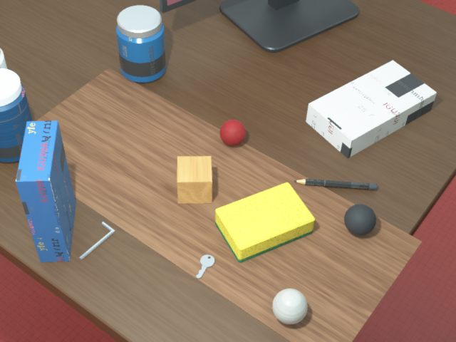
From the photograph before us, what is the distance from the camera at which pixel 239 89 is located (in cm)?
114.3

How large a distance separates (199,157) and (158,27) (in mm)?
241

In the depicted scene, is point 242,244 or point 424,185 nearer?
point 242,244

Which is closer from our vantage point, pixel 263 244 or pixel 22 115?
pixel 263 244

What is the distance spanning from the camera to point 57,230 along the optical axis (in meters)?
0.860

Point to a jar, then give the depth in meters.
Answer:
[141,43], 1.079 meters

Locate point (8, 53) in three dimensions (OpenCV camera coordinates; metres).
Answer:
(-0.375, -0.201, 1.189)

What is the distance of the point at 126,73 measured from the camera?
44.71 inches

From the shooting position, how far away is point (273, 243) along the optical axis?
919 mm

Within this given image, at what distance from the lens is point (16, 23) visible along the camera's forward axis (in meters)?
1.244

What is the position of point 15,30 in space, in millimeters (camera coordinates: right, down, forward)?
(-375, -247, 1229)

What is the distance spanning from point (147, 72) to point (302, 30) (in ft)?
0.977

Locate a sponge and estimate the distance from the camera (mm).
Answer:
(263, 221), 921 mm

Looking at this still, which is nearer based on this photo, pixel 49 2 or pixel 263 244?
pixel 263 244

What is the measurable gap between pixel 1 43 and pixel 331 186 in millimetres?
627

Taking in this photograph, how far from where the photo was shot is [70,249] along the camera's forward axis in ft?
3.024

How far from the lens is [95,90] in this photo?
3.711 feet

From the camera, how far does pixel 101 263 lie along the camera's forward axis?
35.82 inches

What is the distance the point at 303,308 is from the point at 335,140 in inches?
12.20
